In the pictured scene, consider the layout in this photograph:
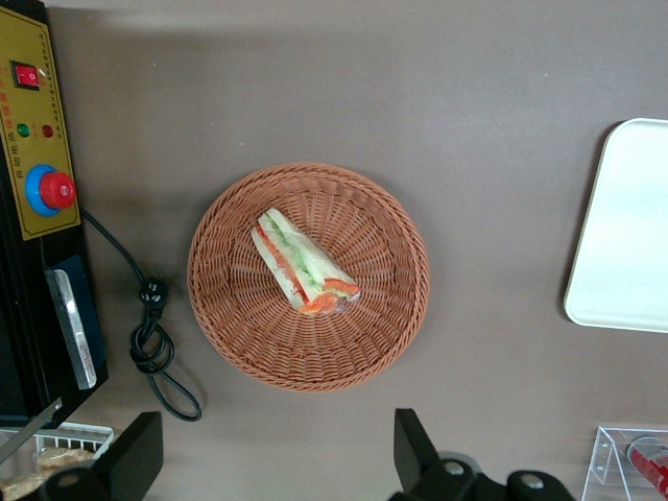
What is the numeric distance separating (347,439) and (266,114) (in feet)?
1.574

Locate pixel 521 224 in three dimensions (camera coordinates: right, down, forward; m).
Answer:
(0.239, -0.040, 0.522)

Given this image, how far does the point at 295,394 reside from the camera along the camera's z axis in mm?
595

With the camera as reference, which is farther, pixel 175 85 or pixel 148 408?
pixel 148 408

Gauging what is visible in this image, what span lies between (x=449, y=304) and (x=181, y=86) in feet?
1.451

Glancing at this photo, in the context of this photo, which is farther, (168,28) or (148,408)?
(148,408)

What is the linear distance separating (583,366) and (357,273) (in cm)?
35.3

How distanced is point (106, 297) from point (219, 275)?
176 millimetres

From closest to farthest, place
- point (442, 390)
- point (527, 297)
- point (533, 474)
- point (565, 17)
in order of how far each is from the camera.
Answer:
point (533, 474)
point (565, 17)
point (527, 297)
point (442, 390)

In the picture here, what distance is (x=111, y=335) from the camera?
1.892ft

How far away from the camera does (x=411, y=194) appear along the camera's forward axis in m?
0.515

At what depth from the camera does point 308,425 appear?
60.9 centimetres

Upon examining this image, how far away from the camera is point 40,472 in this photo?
0.607 meters

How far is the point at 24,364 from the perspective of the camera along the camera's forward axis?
1.381 feet

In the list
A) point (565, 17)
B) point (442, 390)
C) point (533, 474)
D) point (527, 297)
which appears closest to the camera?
point (533, 474)

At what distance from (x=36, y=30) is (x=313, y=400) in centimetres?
56.4

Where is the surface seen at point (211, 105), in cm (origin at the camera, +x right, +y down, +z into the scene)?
(-15.3, -18.3, 49.3)

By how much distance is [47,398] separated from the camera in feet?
1.455

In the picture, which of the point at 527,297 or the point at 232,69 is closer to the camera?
the point at 232,69

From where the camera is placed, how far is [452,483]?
0.097 metres

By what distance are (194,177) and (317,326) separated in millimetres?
251

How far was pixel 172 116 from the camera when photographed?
1.632 feet

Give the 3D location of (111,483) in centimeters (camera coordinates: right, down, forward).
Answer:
(-6.0, 6.1, 10.8)
